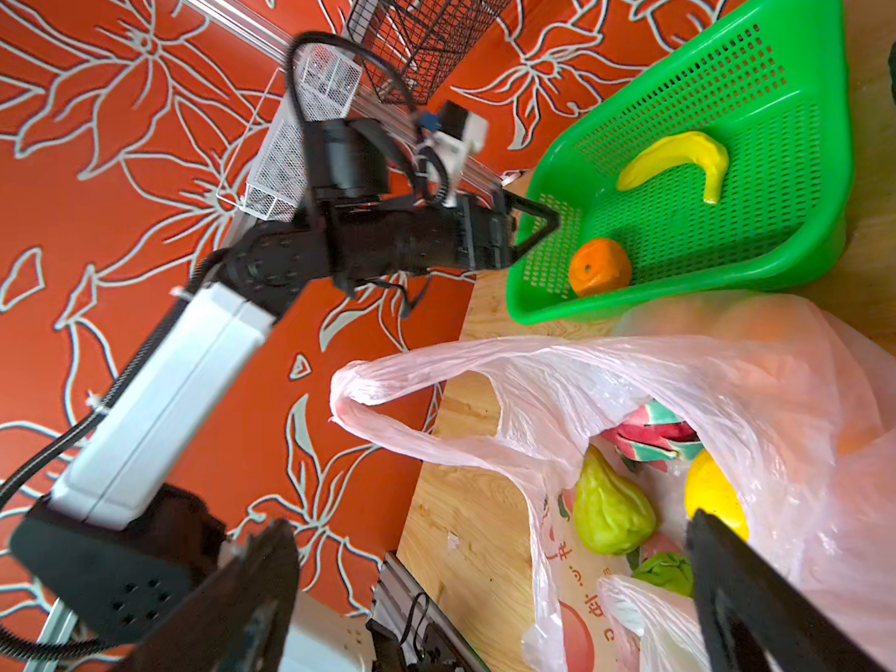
Which side should I shove the green fruit at column 613, row 513 from, right or left, so it slides out of the frame across the more distant side edge?
=> Right.
From the camera's view, which side of the yellow fruit at column 711, row 494, left or right, is farther from the gripper?
=> Right.
